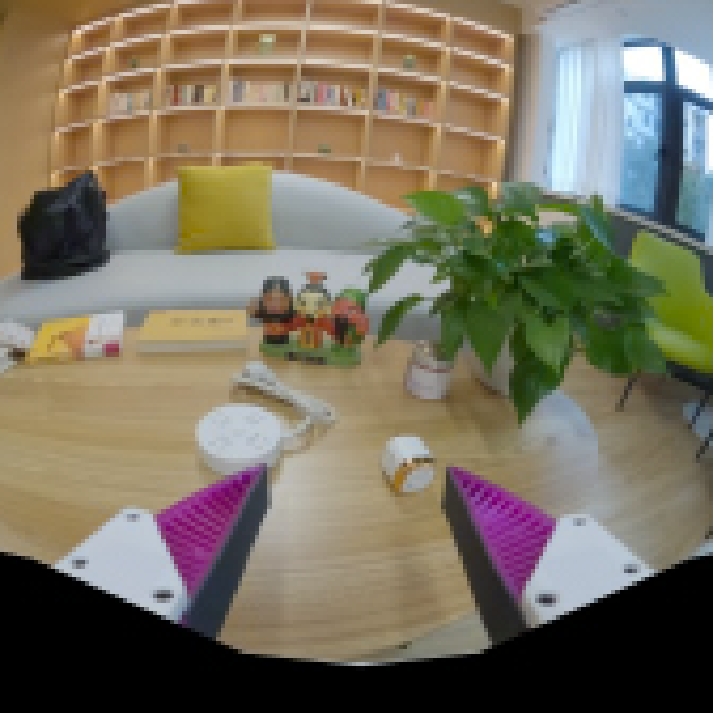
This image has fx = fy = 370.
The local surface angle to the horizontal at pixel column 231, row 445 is 1°.
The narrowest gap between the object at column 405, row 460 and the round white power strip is 0.112 m.
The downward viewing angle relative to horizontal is 29°.
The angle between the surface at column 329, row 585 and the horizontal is 0°.
